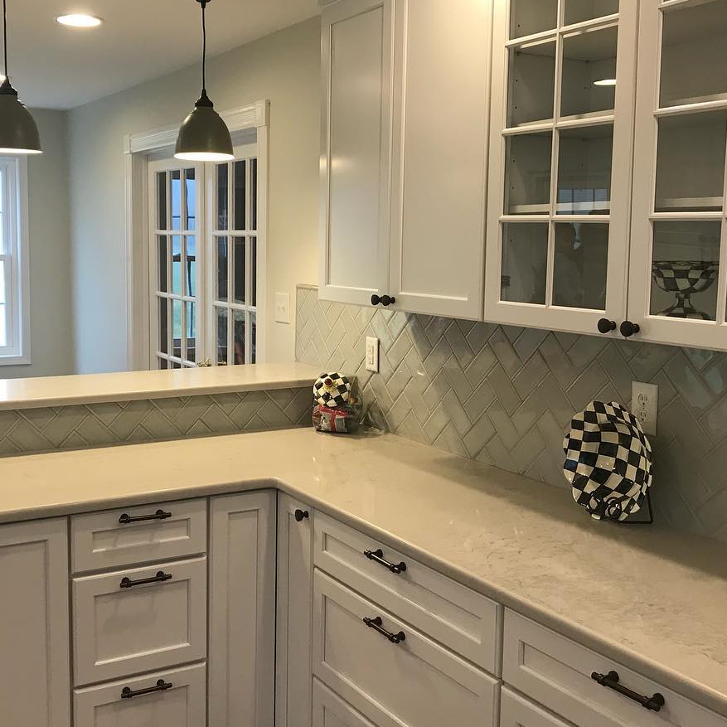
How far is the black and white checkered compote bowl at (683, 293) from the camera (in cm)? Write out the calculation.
Edges: (651, 278), (717, 278)
True span: about 11.9 cm
Span in pixels = 717 - 651 = 66 px
Focal length: about 930 px
Distance = focal length * true span / span in pixels = 930 * 11.9 / 66 = 167.7 cm
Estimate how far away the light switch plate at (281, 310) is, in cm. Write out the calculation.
Edges: (282, 292), (282, 323)
True span: about 12.8 cm
Span in pixels = 323 - 292 = 31 px
Distance = focal length * true span / span in pixels = 930 * 12.8 / 31 = 384.0 cm
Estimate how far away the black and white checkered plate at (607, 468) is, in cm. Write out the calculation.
Edges: (607, 401), (607, 521)
True span: about 26.3 cm
Span in pixels = 521 - 401 = 120 px
Distance = focal length * true span / span in pixels = 930 * 26.3 / 120 = 203.8 cm
